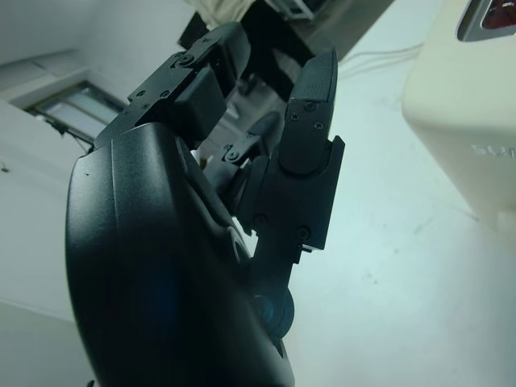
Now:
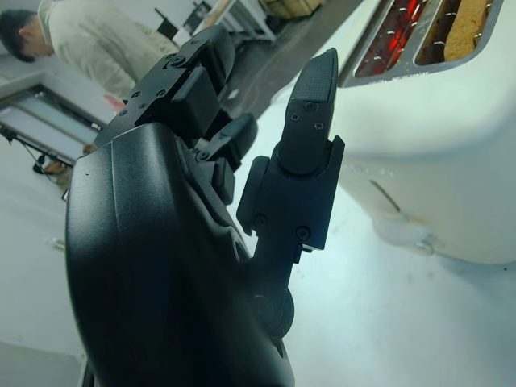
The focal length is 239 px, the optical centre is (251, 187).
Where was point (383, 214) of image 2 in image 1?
[511, 209]
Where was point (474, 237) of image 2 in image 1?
out of view
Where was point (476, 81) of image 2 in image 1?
out of view
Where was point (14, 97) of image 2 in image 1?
[64, 93]
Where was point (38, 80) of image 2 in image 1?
[83, 76]
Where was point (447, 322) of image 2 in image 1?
out of view
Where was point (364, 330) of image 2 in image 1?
[463, 348]
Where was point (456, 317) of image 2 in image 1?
out of view
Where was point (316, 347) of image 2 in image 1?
[398, 363]
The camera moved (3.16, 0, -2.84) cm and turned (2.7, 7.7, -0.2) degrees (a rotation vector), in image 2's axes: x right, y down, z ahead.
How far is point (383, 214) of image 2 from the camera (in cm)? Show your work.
Match in image 1: (511, 209)
Lens distortion: too large to triangulate
Depth by eye ≈ 18.1 cm
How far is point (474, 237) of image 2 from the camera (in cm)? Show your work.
Match in image 1: out of view, so can't triangulate
Depth by eye ≈ 14.6 cm
